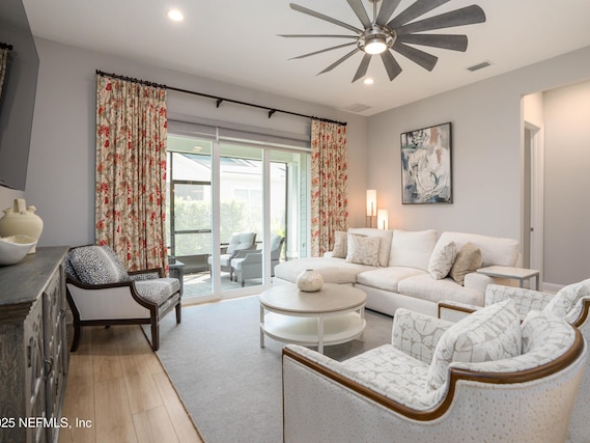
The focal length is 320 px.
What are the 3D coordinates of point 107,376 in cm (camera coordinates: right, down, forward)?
(-132, 109, 234)

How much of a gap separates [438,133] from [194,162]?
3425 mm

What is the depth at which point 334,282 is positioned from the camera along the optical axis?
12.7ft

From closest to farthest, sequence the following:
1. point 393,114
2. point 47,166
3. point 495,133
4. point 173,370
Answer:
point 173,370 < point 47,166 < point 495,133 < point 393,114

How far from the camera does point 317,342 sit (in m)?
2.37

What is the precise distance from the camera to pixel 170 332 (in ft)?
10.3

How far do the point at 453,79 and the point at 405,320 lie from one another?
3.68m

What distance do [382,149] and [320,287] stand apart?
3.38 meters

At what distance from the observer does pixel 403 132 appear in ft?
16.6

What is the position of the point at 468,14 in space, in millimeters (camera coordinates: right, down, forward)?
(1071, -1280, 1941)

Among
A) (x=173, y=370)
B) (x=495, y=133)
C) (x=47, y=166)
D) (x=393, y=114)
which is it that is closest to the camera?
(x=173, y=370)

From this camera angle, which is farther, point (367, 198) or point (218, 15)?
point (367, 198)

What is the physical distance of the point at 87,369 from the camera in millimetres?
2433

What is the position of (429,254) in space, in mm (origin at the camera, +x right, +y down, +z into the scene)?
(1627, 398, 3806)

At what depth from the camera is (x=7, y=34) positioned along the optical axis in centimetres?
164

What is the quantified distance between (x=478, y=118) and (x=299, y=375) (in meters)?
4.26

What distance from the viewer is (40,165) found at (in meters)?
3.30

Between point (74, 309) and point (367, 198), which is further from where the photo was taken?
point (367, 198)

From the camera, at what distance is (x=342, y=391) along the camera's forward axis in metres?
1.02

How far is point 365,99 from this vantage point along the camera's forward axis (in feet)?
15.9

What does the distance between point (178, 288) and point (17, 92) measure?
2.09 m

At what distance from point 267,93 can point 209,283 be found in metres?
2.79

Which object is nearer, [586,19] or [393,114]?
[586,19]
